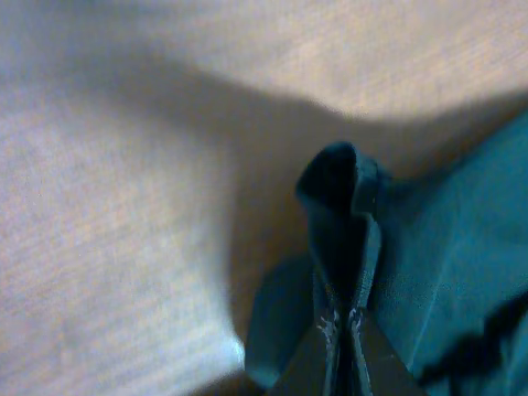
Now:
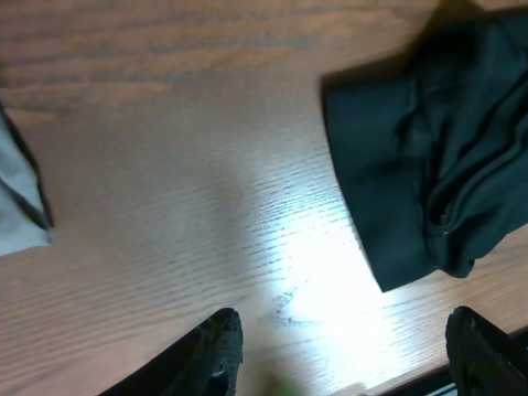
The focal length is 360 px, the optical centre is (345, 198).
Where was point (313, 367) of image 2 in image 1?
out of view
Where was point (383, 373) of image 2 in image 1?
out of view
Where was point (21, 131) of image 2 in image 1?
out of view
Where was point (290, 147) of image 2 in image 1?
out of view
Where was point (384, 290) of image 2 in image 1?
out of view
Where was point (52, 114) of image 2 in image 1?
out of view
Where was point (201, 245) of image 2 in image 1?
out of view
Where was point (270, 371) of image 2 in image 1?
out of view
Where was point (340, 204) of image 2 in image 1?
out of view
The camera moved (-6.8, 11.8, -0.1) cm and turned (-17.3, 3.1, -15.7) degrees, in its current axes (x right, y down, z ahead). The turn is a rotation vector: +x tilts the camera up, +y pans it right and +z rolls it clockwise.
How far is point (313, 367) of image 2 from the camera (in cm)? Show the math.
In image 1: out of view, so can't triangulate
Depth by eye: about 37.4 cm
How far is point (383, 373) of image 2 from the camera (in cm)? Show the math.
In image 1: out of view, so can't triangulate
Depth by eye: about 40.7 cm
